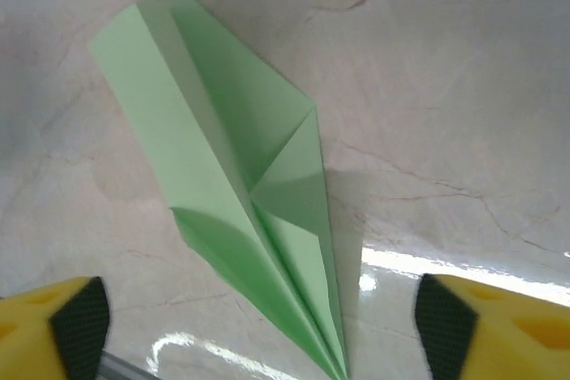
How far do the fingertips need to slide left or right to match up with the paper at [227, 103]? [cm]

1.7 cm to the left

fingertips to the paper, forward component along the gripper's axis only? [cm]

12.5 cm

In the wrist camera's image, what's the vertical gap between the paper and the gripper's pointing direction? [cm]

0.2 cm up

